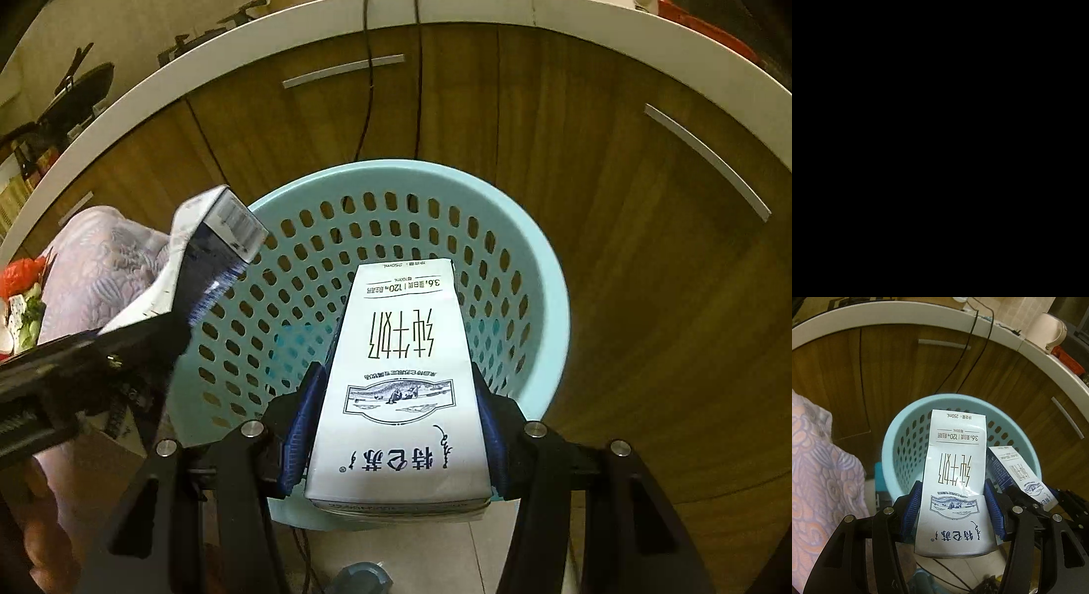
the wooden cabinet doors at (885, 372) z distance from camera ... 294 mm.
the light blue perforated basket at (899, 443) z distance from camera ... 209 mm.
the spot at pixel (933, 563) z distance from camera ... 578 mm.
